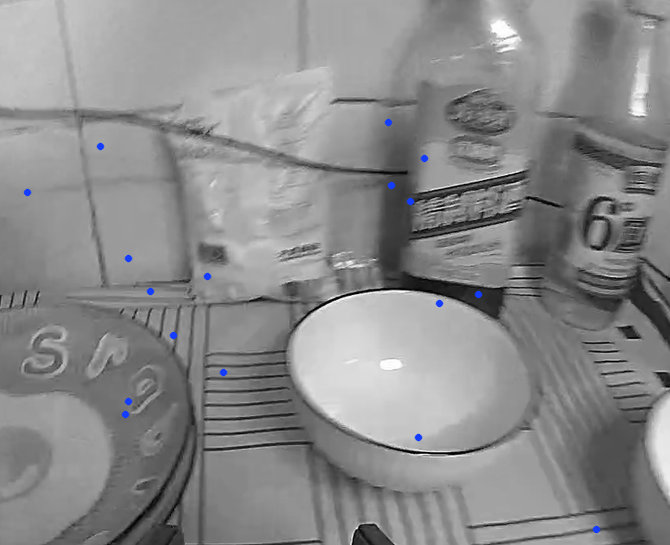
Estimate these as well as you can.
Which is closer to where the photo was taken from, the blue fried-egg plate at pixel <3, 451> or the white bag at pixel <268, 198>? Going with the blue fried-egg plate.
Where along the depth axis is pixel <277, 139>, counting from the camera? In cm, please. It's about 37.1 cm away.
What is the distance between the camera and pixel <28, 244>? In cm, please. Approximately 41.2 cm.
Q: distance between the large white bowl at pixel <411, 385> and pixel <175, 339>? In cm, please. That's roughly 15.6 cm.
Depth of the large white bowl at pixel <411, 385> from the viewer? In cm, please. Looks like 32.1 cm.
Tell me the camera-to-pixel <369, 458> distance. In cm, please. I'd estimate 23.8 cm.
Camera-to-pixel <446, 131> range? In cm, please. Its depth is about 34.5 cm.
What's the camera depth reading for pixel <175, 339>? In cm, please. Somewhere near 38.0 cm.
